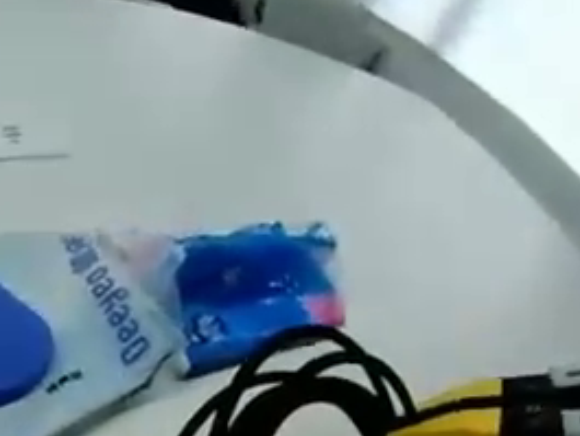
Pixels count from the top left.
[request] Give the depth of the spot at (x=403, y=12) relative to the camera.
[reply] 2456 millimetres
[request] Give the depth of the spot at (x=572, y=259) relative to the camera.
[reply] 899 millimetres
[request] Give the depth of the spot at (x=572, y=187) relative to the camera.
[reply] 1863 millimetres
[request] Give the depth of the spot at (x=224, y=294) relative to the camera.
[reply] 260 millimetres
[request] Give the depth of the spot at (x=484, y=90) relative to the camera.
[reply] 2160 millimetres
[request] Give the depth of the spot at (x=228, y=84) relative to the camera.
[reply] 611 millimetres
